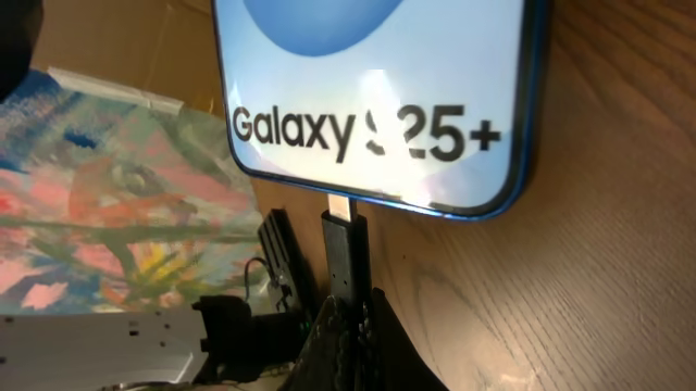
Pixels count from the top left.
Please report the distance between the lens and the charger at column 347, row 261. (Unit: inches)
3.5 in.

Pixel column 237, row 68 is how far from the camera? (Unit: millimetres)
96 mm.

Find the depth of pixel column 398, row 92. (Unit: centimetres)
7.0 cm.

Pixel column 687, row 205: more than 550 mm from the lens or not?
No.

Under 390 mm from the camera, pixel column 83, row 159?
No.

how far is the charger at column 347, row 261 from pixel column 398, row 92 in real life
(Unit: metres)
0.043 m.

